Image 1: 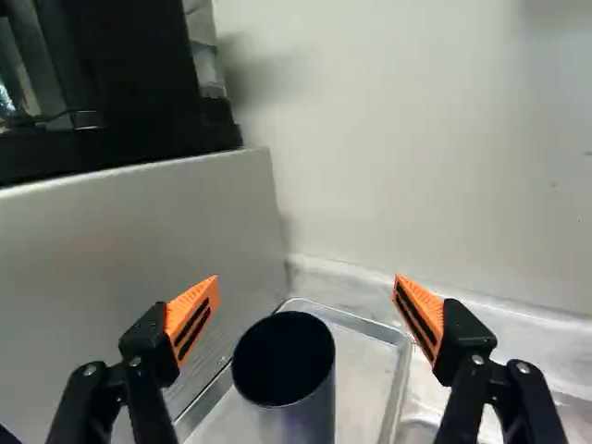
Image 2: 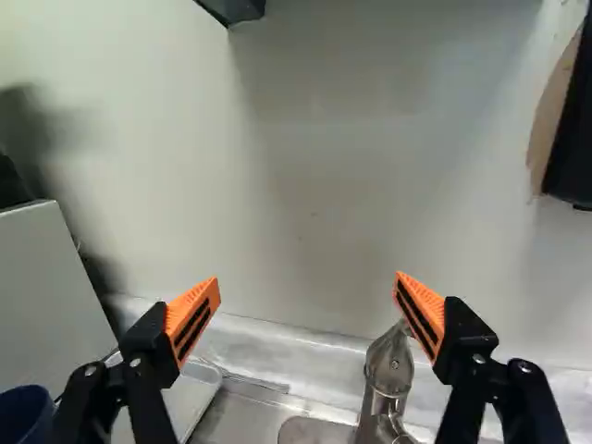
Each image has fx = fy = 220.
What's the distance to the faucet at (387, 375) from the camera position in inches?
Close to 8.5 inches.
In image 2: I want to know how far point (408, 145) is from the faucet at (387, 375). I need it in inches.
They're about 9.5 inches apart.
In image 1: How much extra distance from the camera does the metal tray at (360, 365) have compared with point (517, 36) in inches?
By about 4.7 inches.
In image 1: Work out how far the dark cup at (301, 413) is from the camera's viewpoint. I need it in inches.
It's roughly 6.1 inches from the lens.
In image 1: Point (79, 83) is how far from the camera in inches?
I'd say 7.2 inches.
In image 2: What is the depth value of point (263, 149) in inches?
Point (263, 149) sits about 11.4 inches away.
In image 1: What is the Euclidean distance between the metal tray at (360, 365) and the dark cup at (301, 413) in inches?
About 8.7 inches, straight-line.
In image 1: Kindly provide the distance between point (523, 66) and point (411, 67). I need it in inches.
Best guess: 4.6 inches.
